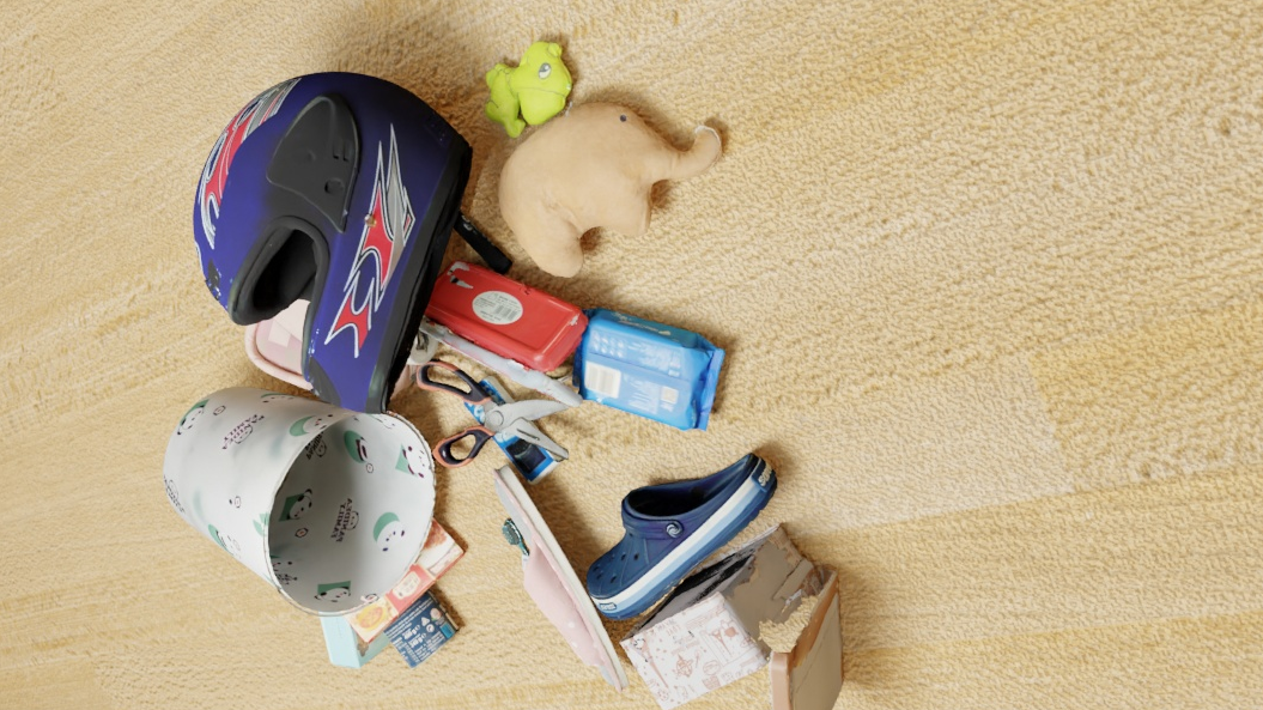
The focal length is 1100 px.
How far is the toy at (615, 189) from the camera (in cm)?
103.6
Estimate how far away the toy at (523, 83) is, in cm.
107.3
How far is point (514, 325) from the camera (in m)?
1.085
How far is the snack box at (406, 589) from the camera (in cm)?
128.7
